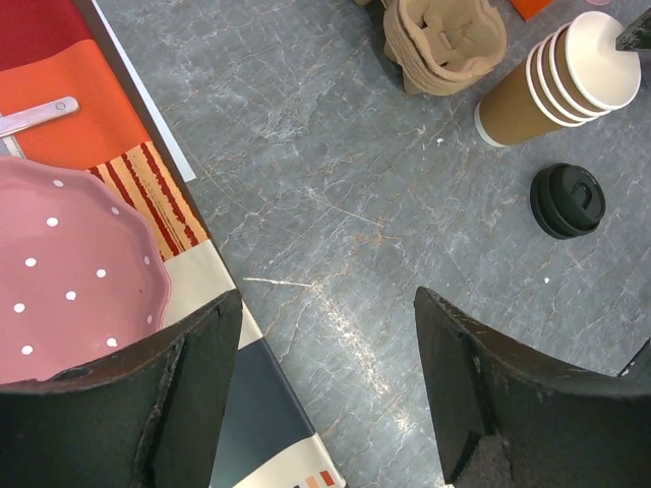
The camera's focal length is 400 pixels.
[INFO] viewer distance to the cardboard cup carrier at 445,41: 16 inches.
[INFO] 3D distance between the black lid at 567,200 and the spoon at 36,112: 20 inches.
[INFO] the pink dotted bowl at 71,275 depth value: 11 inches.
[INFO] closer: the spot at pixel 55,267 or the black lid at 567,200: The spot at pixel 55,267.
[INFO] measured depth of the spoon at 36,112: 12 inches.
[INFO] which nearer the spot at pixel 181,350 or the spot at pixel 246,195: The spot at pixel 181,350.
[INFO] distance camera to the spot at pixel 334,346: 14 inches.
